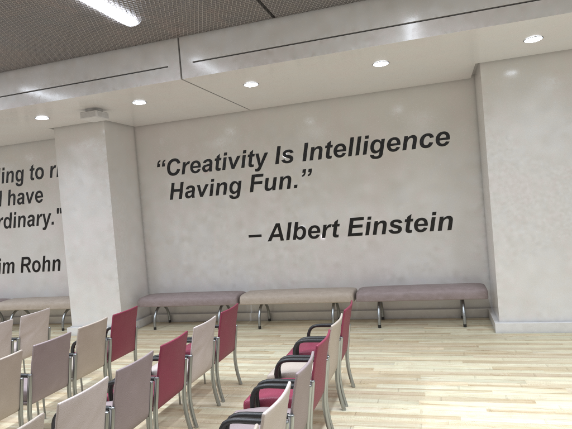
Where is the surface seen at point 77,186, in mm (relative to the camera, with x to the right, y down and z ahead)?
(-3472, -469, 8265)

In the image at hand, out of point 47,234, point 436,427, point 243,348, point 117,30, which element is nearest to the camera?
point 436,427

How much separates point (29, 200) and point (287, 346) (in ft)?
20.2

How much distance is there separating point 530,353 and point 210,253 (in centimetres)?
513

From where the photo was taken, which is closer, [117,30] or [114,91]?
[117,30]

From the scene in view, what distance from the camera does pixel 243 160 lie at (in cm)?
831

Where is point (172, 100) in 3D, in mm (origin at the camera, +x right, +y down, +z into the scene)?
(-1600, -1622, 7006)

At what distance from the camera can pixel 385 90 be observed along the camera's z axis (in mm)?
7597

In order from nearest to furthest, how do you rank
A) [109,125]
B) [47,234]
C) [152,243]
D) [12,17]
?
[12,17], [109,125], [152,243], [47,234]

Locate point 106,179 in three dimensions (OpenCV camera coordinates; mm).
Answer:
(-2925, -587, 8093)

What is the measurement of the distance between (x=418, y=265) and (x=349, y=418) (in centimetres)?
372

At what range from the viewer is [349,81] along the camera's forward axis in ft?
22.3

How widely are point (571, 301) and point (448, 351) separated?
69.7 inches

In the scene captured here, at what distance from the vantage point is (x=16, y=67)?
6564 mm

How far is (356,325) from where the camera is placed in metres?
7.41

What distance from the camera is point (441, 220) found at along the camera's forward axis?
7450 mm

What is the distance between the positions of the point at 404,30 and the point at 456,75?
2.10 meters

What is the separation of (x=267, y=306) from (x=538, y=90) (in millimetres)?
4994

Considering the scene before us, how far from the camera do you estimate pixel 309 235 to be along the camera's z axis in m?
8.04

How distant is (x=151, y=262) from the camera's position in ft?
29.2

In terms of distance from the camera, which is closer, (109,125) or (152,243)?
(109,125)

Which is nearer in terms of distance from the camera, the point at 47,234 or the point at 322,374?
the point at 322,374

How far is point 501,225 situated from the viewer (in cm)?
643
